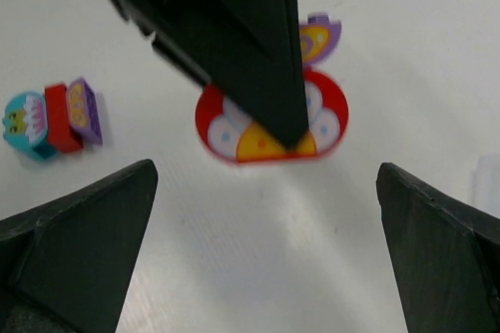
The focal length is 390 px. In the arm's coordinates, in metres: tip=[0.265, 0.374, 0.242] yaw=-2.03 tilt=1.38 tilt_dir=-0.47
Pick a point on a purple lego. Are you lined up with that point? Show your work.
Purple lego: at (81, 97)
Where the gripper would land if it went straight down: (269, 265)
Error right in the picture ~ -0.188 m
Error up in the picture ~ 0.152 m
Picture right, in the arm's axes = (cos(yaw), sin(yaw)) = (cos(-2.03), sin(-2.03)) = (-0.443, -0.896)
Picture up, in the arm's axes = (-sin(yaw), cos(yaw)) = (0.896, -0.443)
Move = error right * picture right + error up * picture up = -0.188 * (-0.443, -0.896) + 0.152 * (0.896, -0.443) = (0.219, 0.101) m
New position = tip + move = (0.265, 0.374) + (0.219, 0.101) = (0.484, 0.475) m
Length of the move = sqrt(0.219**2 + 0.101**2) = 0.241 m
Lined up (within 0.02 m)? 0.241 >= 0.02, so no
